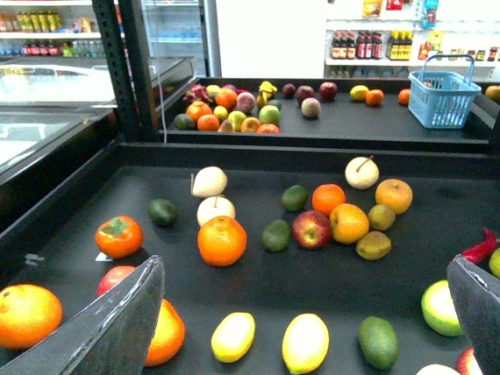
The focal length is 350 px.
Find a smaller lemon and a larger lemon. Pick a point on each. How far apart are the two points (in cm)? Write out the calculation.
Smaller lemon: pixel (232, 336), depth ~ 51.0 cm
Larger lemon: pixel (304, 342), depth ~ 49.4 cm
Gap across the image ~ 10.5 cm
Depth gap = 51.0 - 49.4 = 1.6 cm
Distance = sqrt(gap across the image**2 + depth gap**2) = sqrt(10.5**2 + 1.6**2) = 10.6 cm
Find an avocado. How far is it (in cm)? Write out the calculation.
Position in the image: (378, 340)
Edge pixels: (378, 317), (378, 370)
Span in pixels = 370 - 317 = 53 px
True span ~ 7.4 cm
Depth = focal length * true span / span in pixels = 350 * 7.4 / 53 = 48.9 cm
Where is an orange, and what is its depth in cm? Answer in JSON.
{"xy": [221, 240], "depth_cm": 66.0}
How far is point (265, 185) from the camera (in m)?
0.97
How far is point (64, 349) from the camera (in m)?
0.07
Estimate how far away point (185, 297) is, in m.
0.63
